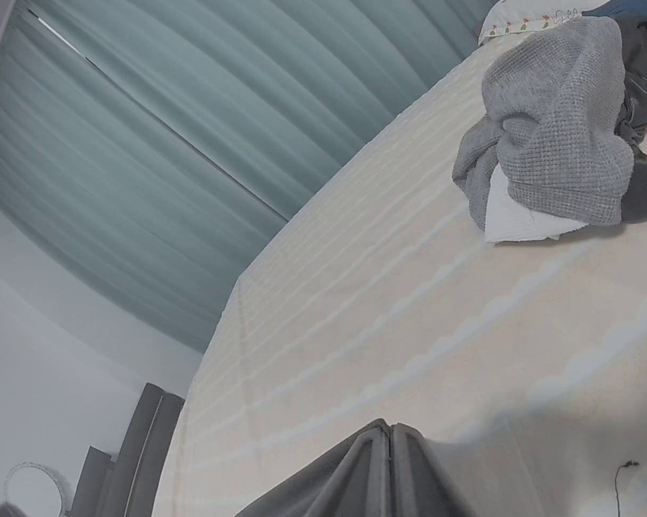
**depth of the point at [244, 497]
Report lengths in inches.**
11.6 inches, roughly.

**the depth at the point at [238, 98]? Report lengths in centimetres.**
Maybe 125.6 centimetres.

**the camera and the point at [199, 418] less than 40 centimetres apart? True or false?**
False

